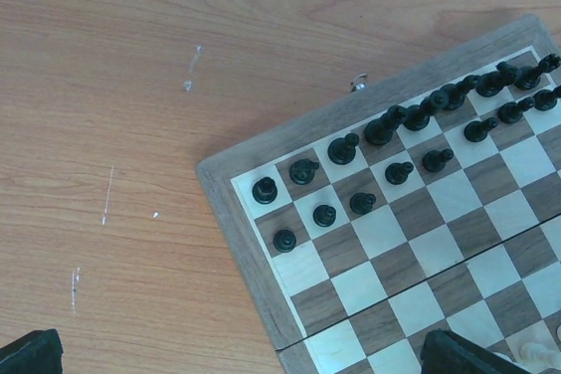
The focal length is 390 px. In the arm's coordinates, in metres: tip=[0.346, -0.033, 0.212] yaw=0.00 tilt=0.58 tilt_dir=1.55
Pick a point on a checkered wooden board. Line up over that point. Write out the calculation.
Checkered wooden board: pixel (248, 243)
Going straight down, the gripper lands at: (237, 300)
Error right in the picture ≈ 0.007 m
Error up in the picture ≈ 0.041 m
Picture right, in the arm's axes = (cos(yaw), sin(yaw)) = (cos(0.00), sin(0.00)) = (1.000, 0.000)
Picture up, in the arm's axes = (-sin(yaw), cos(yaw)) = (0.000, 1.000)
Move = error right × picture right + error up × picture up = 0.007 × (1.000, 0.000) + 0.041 × (0.000, 1.000) = (0.007, 0.041) m
New position = tip + move = (0.346, -0.033) + (0.007, 0.041) = (0.353, 0.008) m
Length of the move = √(0.007² + 0.041²) = 0.042 m
Lined up before the move (within 0.02 m)? 0.042 ≥ 0.02, so no
